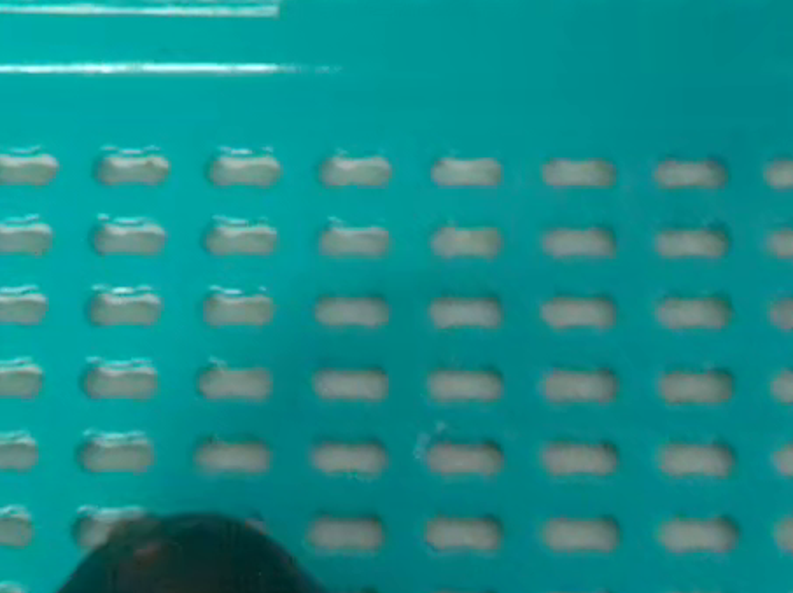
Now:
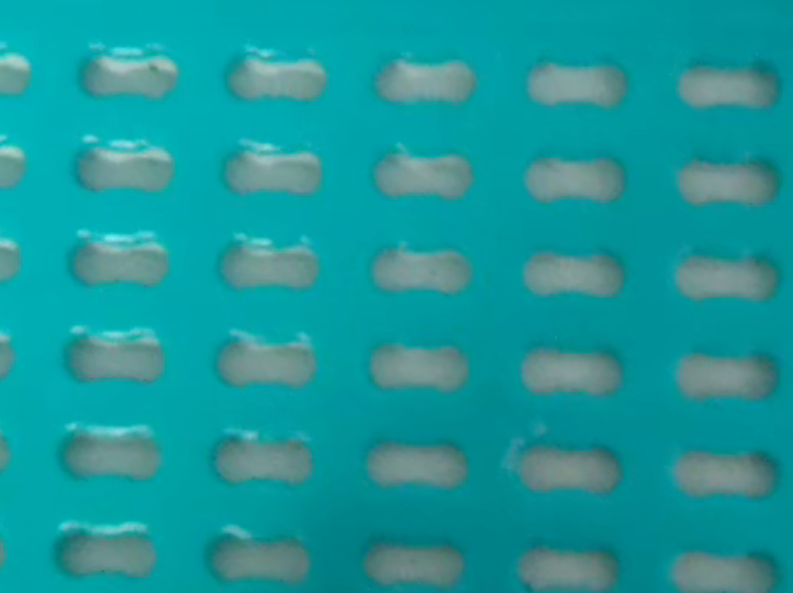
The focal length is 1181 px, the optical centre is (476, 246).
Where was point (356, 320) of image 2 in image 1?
[303, 349]
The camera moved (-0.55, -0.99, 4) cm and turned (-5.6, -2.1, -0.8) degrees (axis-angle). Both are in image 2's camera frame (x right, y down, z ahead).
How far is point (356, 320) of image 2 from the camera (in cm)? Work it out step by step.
Match in image 1: (303, 349)
Lens distortion: small
Without the rotation = (303, 349) rotated by (5.6, 2.1, 0.8) degrees = (347, 231)
Parallax in y = 231 − 320 = -89 px
Pixels from centre = 231 − 246 = -15 px
Depth = (focal length × move down − pixels from centre × move ahead) / parallax = (1181 × (-0.99) − (-15) × 4) / (-89) = (-1169.19 − (-60)) / (-89) = -1109.19 / (-89) = 12.5 cm
